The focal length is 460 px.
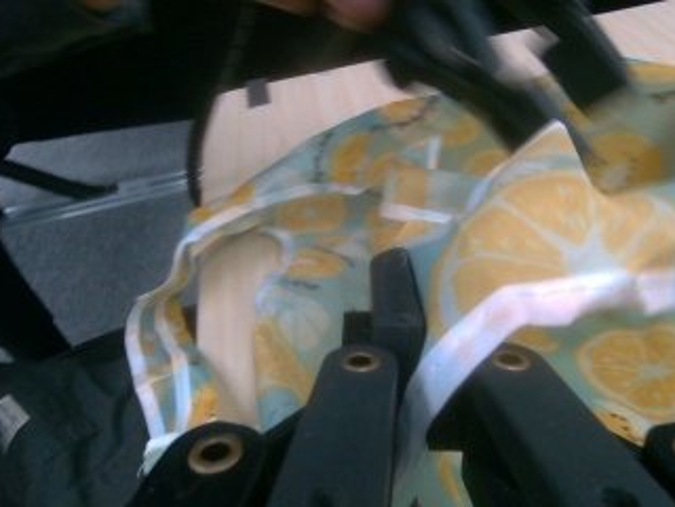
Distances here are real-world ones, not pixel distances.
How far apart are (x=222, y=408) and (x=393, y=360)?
20.0cm

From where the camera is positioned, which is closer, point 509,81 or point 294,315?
point 509,81

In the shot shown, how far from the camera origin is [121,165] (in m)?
1.296

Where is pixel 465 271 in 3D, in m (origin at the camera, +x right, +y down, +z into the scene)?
(0.023, 0.003, 0.082)

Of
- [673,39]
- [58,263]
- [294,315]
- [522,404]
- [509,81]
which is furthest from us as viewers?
[58,263]

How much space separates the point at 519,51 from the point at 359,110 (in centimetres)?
17.5

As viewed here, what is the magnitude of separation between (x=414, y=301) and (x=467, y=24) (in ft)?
0.336

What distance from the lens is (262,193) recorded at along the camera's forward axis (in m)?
0.318

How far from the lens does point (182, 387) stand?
0.250m

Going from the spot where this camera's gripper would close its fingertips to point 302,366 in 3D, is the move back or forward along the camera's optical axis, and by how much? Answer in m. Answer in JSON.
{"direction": "forward", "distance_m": 0.124}

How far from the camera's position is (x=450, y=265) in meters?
0.085

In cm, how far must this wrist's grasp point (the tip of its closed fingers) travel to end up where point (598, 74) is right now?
13.8

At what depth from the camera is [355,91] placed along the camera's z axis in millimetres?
428

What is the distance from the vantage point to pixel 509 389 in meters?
0.063

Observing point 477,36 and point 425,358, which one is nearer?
point 425,358

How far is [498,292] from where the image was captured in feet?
0.247

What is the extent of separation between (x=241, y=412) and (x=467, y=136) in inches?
8.42

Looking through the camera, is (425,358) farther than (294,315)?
No

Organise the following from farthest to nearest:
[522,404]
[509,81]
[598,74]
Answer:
[598,74], [509,81], [522,404]

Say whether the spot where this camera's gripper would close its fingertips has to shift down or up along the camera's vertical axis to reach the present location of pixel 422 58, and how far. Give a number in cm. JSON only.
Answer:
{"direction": "up", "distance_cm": 6.8}

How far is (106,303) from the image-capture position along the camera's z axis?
1.012m

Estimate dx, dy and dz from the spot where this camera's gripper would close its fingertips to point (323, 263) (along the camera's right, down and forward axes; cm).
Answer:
(-2.3, -0.1, 16.6)

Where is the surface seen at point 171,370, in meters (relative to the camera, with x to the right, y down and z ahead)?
(-0.090, 0.064, 0.257)

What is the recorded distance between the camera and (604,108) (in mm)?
186

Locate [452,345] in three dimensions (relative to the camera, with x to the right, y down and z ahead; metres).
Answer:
(0.019, 0.015, 0.073)

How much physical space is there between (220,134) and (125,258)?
2.556 feet
